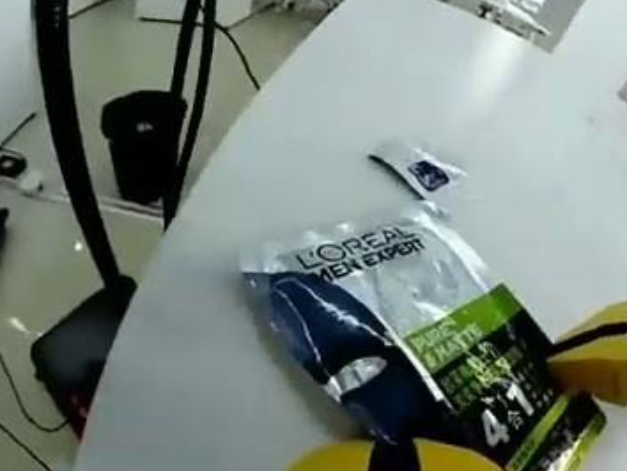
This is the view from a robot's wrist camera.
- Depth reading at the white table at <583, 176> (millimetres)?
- about 301 millimetres
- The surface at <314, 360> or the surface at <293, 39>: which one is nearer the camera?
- the surface at <314, 360>
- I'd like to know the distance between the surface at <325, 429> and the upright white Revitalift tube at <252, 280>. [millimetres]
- can't see any upright white Revitalift tube
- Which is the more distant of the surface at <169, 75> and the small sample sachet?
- the surface at <169, 75>
